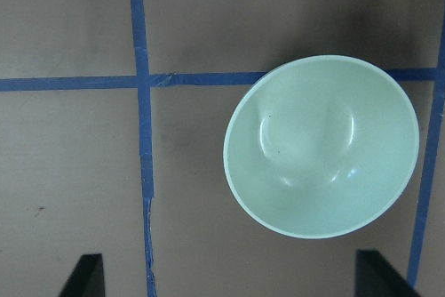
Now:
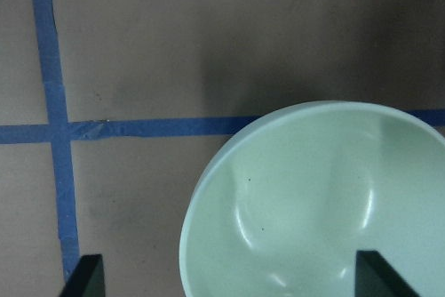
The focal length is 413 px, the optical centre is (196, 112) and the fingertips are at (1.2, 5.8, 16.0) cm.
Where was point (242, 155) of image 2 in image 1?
[264, 96]
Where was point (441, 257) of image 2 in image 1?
[394, 168]
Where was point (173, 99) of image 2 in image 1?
[218, 59]
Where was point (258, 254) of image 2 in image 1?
[275, 168]
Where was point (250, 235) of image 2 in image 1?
[269, 155]
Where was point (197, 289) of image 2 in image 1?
[236, 185]
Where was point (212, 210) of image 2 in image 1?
[244, 135]
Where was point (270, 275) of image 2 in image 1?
[283, 182]
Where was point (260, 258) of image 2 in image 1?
[276, 170]
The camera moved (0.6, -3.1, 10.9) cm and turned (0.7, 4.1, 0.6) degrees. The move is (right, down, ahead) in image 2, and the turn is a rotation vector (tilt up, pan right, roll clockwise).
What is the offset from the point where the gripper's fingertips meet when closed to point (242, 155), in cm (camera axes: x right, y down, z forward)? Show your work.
Match in image 1: (264, 96)
Lens distortion: small
Without the rotation = (264, 96) rotated by (-0.7, -4.1, -0.6) degrees = (234, 101)
Shift in y = 101 - 155 = -54 px
Pixels from centre = 101 - 112 = -11 px
Depth = (focal length · move down - pixels from centre · move ahead) / shift = (413 · (-3.1) - (-11) · 10.9) / (-54) = (-1280.3 - (-119.9)) / (-54) = -1160.4 / (-54) = 21.5 cm
Right of the camera = (x - centre x) · depth / focal length = (242 - 196) · 21.5 / 413 = 2.4 cm
Down from the camera = (y - centre y) · depth / focal length = (155 - 112) · 21.5 / 413 = 2.2 cm
Offset = (right, down, depth) - fingertips = (2.4, 2.2, 21.5) - (1.2, 5.8, 16.0) = (1.2, -3.6, 5.5) cm
Would closing now pinch that exact spot? no
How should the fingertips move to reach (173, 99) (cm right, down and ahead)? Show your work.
Match in image 1: (218, 59)
Lens distortion: small
Without the rotation = (218, 59) rotated by (-0.7, -4.1, -0.6) degrees = (188, 64)
Shift in y = 64 - 99 = -35 px
Pixels from centre = 64 - 112 = -48 px
Depth = (focal length · move down - pixels from centre · move ahead) / shift = (413 · (-3.1) - (-48) · 10.9) / (-35) = (-1280.3 - (-523.2)) / (-35) = -757.1 / (-35) = 21.6 cm
Right of the camera = (x - centre x) · depth / focal length = (173 - 196) · 21.6 / 413 = -1.2 cm
Down from the camera = (y - centre y) · depth / focal length = (99 - 112) · 21.6 / 413 = -0.7 cm
Offset = (right, down, depth) - fingertips = (-1.2, -0.7, 21.6) - (1.2, 5.8, 16.0) = (-2.4, -6.5, 5.6) cm
Would closing now pinch that exact spot? no
